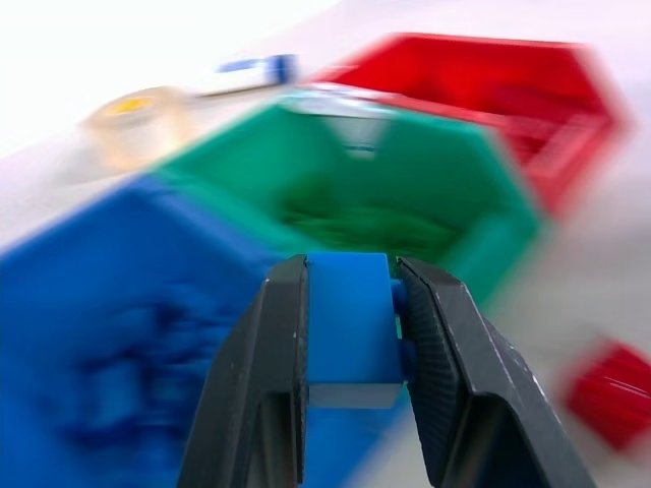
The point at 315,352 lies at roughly 8.3 cm from the camera.
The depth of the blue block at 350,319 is 8.7 cm.
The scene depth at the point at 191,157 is 23.6 cm.
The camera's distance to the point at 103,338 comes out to 22.0 cm.
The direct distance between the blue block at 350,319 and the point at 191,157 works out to 18.4 cm.
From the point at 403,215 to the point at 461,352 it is 20.7 cm.
